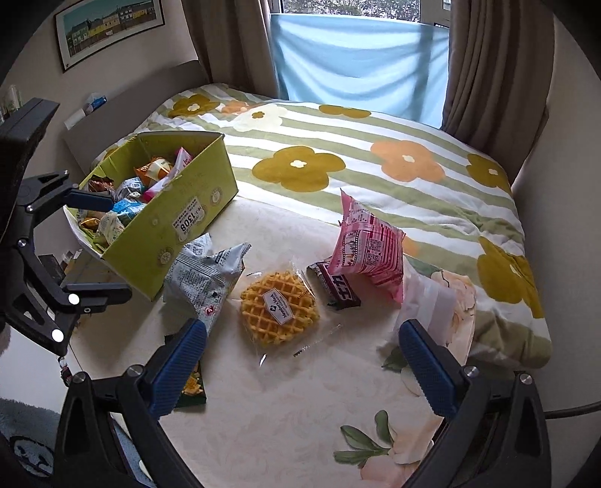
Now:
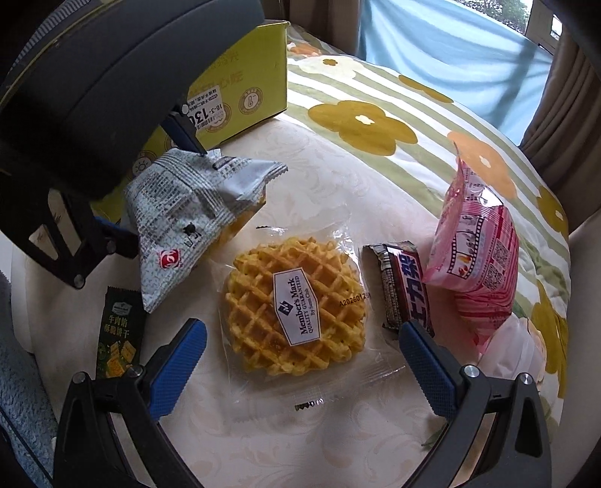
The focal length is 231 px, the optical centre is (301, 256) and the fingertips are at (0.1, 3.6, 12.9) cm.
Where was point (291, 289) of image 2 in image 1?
[273, 299]
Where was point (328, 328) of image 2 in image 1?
[296, 311]
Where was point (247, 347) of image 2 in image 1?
[260, 332]
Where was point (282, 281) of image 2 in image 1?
[267, 296]
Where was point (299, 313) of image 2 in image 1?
[280, 308]
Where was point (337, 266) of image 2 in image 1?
[292, 282]
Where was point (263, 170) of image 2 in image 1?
[239, 251]
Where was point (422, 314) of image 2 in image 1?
[346, 291]
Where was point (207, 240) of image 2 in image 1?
[223, 296]
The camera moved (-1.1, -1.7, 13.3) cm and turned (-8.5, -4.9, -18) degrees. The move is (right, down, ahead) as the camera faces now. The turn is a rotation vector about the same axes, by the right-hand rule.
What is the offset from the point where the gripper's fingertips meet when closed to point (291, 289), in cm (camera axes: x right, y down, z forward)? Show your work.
In image 1: (273, 299)
Lens distortion: small
With the camera's turn undone = (273, 299) rotated by (8.5, 4.9, 18) degrees = (287, 257)
Disparity in y = 257 - 289 = -32 px
Pixels from centre = 257 - 256 = 1 px
Depth = (focal length * move down - pixels from centre * move ahead) / disparity = (231 * (-1.7) - 1 * 13.3) / (-32) = (-392.7 - 13.3) / (-32) = -406 / (-32) = 12.7 cm
Right of the camera = (x - centre x) * depth / focal length = (291 - 301) * 12.7 / 231 = -0.5 cm
Down from the camera = (y - centre y) * depth / focal length = (289 - 256) * 12.7 / 231 = 1.8 cm
Offset = (right, down, depth) - fingertips = (-0.5, 1.8, 12.7) - (0.1, 3.6, 12.9) = (-0.6, -1.8, -0.2) cm
Would closing now pinch that exact spot? no
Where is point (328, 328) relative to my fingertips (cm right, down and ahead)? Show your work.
In image 1: (296, 311)
Lens distortion: small
With the camera's turn undone = (296, 311) rotated by (8.5, 4.9, 18) degrees = (304, 275)
Disparity in y = 275 - 328 = -53 px
Pixels from centre = 275 - 256 = 19 px
Depth = (focal length * move down - pixels from centre * move ahead) / disparity = (231 * (-1.7) - 19 * 13.3) / (-53) = (-392.7 - 252.7) / (-53) = -645.4 / (-53) = 12.2 cm
Right of the camera = (x - centre x) * depth / focal length = (328 - 301) * 12.2 / 231 = 1.4 cm
Down from the camera = (y - centre y) * depth / focal length = (328 - 256) * 12.2 / 231 = 3.8 cm
Offset = (right, down, depth) - fingertips = (1.4, 3.8, 12.2) - (0.1, 3.6, 12.9) = (1.3, 0.2, -0.7) cm
Would closing now pinch that exact spot? yes
